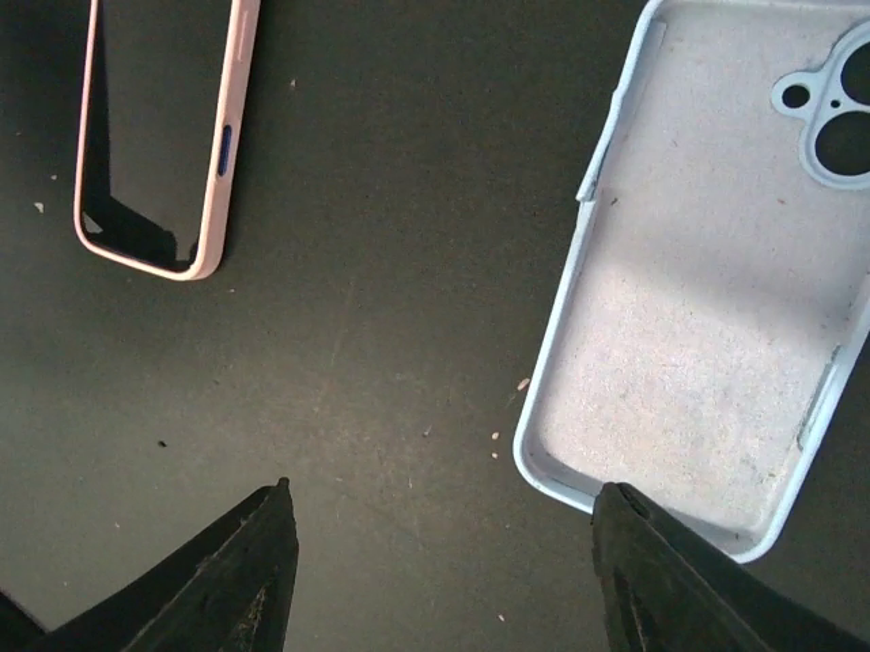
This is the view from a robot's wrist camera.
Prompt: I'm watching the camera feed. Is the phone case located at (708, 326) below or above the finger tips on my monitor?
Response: above

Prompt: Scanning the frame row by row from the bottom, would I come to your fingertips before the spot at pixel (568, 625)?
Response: no

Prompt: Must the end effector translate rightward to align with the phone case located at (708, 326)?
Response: yes

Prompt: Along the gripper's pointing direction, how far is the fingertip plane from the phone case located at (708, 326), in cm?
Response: 6.5

